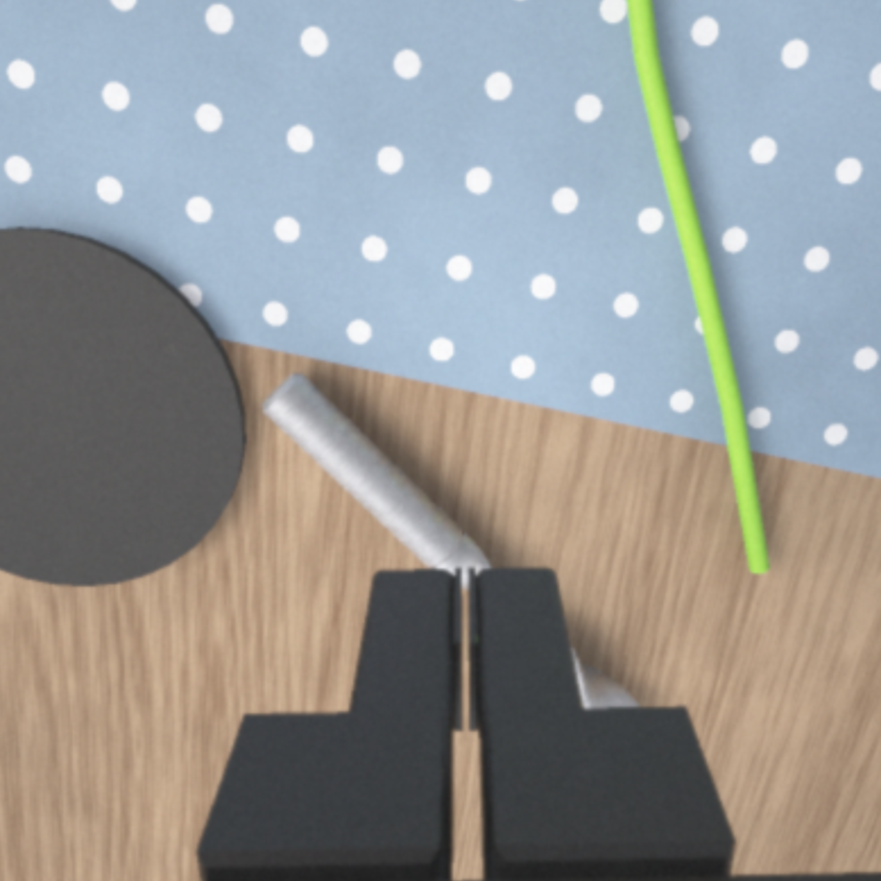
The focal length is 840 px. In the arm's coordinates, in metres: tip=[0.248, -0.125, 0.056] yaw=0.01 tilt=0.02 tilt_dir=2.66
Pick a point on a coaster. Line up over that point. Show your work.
Coaster: at (50, 406)
Where the gripper would land: (469, 440)
Error right in the image ≈ -0.099 m
Error up in the image ≈ 0.010 m
Image right, in the arm's axes = (cos(yaw), sin(yaw)) = (cos(0.01), sin(0.01)) = (1.000, 0.010)
Image up, in the arm's axes = (-sin(yaw), cos(yaw)) = (-0.010, 1.000)
Move = error right * image right + error up * image up = -0.099 * (1.000, 0.010) + 0.010 * (-0.010, 1.000) = (-0.099, 0.009) m
New position = tip + move = (0.248, -0.125) + (-0.099, 0.009) = (0.149, -0.116) m
Length of the move = sqrt((-0.099)^2 + 0.009^2) = 0.099 m
Lined up before the move (within 0.02 m)? 0.099 >= 0.02, so no
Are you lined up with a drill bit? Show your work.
Drill bit: at (397, 501)
Where the gripper would land: (469, 440)
Error right in the image ≈ -0.017 m
Error up in the image ≈ -0.011 m
Image right, in the arm's axes = (cos(yaw), sin(yaw)) = (cos(0.01), sin(0.01)) = (1.000, 0.010)
Image up, in the arm's axes = (-sin(yaw), cos(yaw)) = (-0.010, 1.000)
Move = error right * image right + error up * image up = -0.017 * (1.000, 0.010) + (-0.011) * (-0.010, 1.000) = (-0.017, -0.011) m
New position = tip + move = (0.248, -0.125) + (-0.017, -0.011) = (0.231, -0.136) m
Length of the move = sqrt((-0.017)^2 + (-0.011)^2) = 0.02025 m
Lined up (within 0.02 m)? 0.02025 >= 0.02, so no
